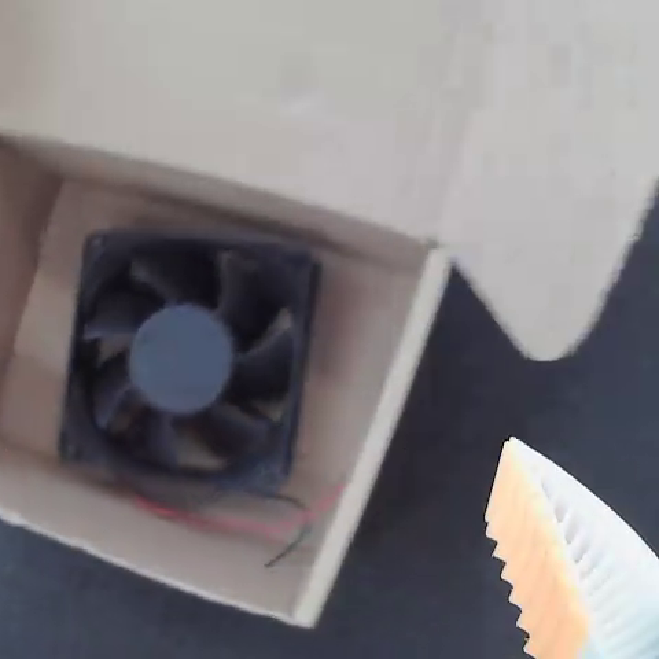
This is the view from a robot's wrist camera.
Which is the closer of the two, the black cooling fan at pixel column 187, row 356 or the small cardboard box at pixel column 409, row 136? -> the small cardboard box
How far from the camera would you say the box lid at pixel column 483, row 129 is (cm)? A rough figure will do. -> 19 centimetres
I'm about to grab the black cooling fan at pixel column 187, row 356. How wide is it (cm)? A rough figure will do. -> 9 centimetres
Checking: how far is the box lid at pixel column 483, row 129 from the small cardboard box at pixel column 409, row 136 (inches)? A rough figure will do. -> 1 inch
